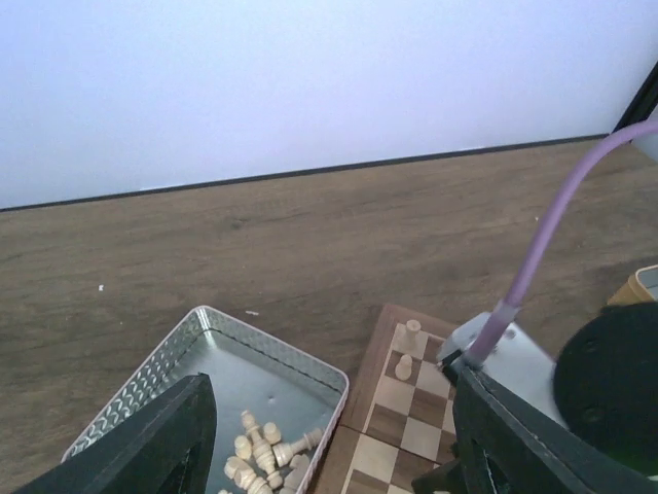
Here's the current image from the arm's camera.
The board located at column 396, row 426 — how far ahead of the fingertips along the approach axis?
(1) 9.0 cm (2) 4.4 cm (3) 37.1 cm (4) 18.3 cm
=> 4
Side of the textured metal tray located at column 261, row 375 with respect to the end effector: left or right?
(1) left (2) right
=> 1
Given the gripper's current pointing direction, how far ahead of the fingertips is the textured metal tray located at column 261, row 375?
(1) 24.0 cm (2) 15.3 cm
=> 1
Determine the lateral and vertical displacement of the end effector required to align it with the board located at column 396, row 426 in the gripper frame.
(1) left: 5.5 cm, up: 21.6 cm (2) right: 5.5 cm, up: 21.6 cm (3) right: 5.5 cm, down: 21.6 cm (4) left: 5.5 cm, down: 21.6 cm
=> 3
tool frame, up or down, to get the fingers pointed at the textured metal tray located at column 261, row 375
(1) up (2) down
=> 2
